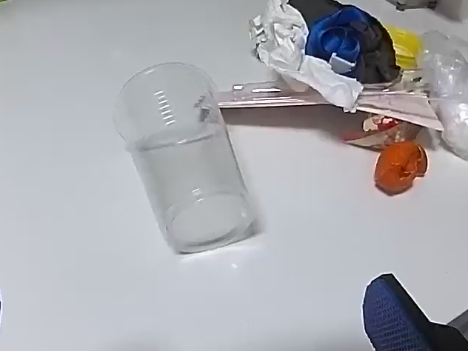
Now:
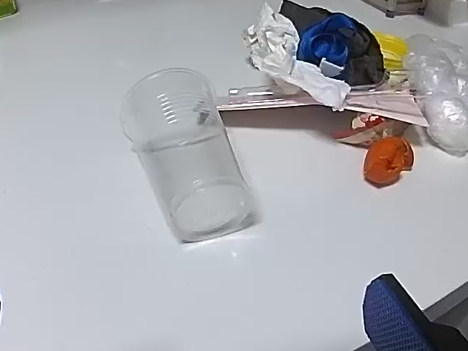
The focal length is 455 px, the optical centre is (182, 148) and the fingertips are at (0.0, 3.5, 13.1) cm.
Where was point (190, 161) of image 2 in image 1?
[188, 163]
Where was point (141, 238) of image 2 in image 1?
[134, 247]
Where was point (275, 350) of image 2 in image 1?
out of view
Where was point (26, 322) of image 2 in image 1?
[20, 327]
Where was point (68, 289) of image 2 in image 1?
[59, 297]
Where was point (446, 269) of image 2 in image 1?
[462, 287]
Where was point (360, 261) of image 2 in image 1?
[368, 270]
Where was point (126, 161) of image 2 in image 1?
[120, 161]
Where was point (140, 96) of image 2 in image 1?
[135, 92]
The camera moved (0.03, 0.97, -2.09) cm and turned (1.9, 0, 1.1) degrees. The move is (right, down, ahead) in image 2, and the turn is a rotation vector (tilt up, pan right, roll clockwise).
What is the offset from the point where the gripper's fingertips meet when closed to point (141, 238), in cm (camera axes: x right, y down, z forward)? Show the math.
Same point in image 1: (134, 247)
Lens distortion: small
Without the rotation = (134, 247) rotated by (-1.9, 0, -1.1) degrees = (136, 264)
Disparity in y = 264 - 238 = 26 px
Pixels from centre = 264 - 148 = 116 px
Depth = (focal length · move down - pixels from centre · move ahead) / disparity = (455 · 0.97 - 116 · (-2.09)) / 26 = (441.35 - (-242.44)) / 26 = 683.79 / 26 = 26.3 cm
Right of the camera = (x - centre x) · depth / focal length = (141 - 182) · 26.3 / 455 = -2.4 cm
Down from the camera = (y - centre y) · depth / focal length = (238 - 148) · 26.3 / 455 = 5.2 cm
From the fingertips = (right, down, depth) - fingertips = (-2.4, 5.2, 26.3) - (0.0, 3.5, 13.1) = (-2.4, 1.7, 13.2) cm
Would the fingertips close on that exact spot? no
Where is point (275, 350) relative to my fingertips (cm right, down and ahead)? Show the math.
Same point in image 1: out of view, so can't triangulate
Estimated depth ≈ 20.6 cm
Right of the camera ≈ 4.6 cm
Down from the camera ≈ 10.0 cm
From the fingertips = (right, down, depth) - fingertips = (4.6, 10.0, 20.6) - (0.0, 3.5, 13.1) = (4.6, 6.5, 7.5) cm
Would the fingertips close on that exact spot? no
